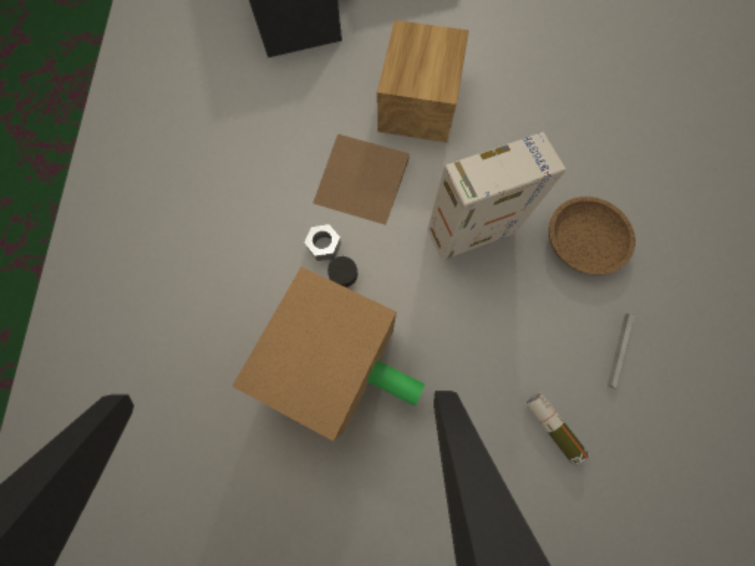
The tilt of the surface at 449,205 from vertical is 0°.
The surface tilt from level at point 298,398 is 0°.
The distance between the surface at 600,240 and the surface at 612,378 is 114 millimetres.
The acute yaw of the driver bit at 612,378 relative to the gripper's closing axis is 66°.
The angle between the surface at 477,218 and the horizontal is 90°.
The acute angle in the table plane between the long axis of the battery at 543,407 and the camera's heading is 33°.
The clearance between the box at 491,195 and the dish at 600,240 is 24 millimetres.
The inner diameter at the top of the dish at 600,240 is 62 millimetres.
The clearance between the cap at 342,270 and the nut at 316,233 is 4 millimetres.
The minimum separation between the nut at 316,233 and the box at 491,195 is 75 millimetres.
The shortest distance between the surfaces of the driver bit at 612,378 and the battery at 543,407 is 47 millimetres.
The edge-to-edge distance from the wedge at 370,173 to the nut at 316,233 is 20 millimetres.
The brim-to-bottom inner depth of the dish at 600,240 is 11 millimetres.
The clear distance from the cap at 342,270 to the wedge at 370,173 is 42 millimetres.
